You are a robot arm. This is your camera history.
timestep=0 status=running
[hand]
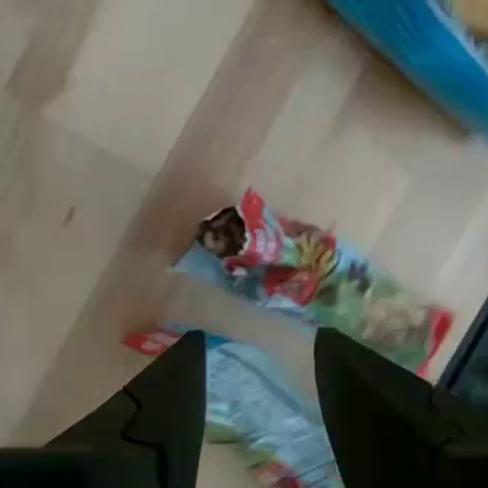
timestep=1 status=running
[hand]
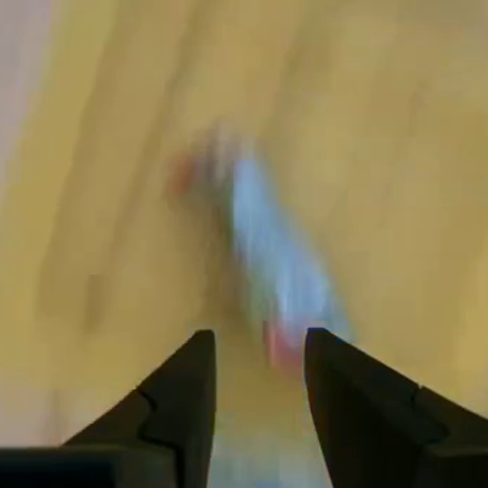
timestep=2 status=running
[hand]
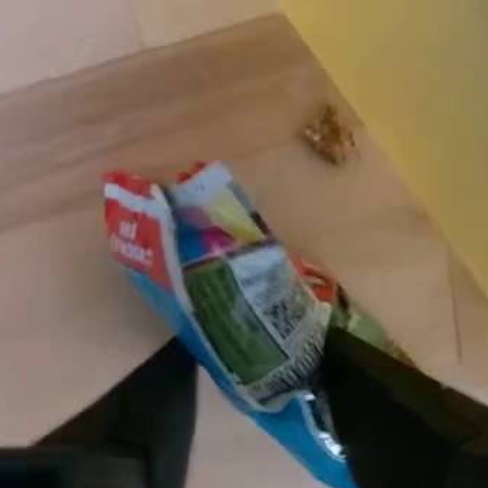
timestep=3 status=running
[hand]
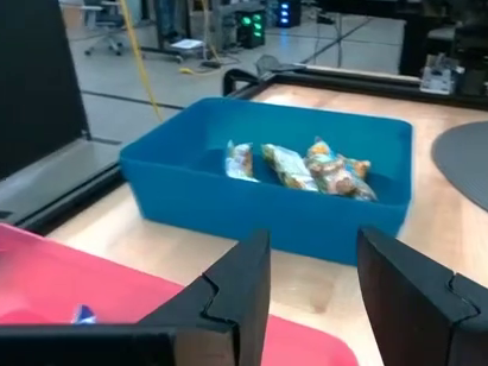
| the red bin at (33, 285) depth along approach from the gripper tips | 4.3 inches |
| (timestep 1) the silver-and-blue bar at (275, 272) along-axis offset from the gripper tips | 4.4 inches |
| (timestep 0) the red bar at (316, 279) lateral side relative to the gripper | right |
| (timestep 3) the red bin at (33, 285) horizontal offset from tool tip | left by 6.6 inches |
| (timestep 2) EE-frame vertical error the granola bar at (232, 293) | up by 0.8 inches |
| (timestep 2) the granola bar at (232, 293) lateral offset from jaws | left by 0.3 inches |
